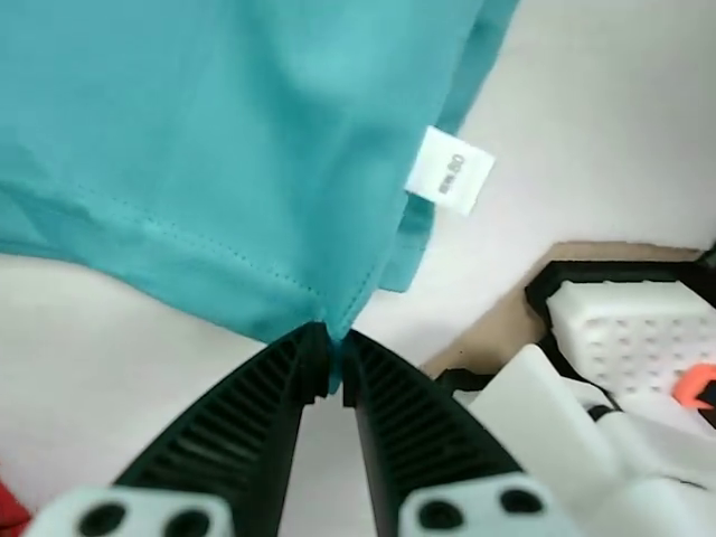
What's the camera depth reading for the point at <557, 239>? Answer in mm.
165 millimeters
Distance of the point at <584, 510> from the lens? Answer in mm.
125 millimeters
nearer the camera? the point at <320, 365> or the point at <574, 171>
the point at <320, 365>
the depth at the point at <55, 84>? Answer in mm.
112 millimeters
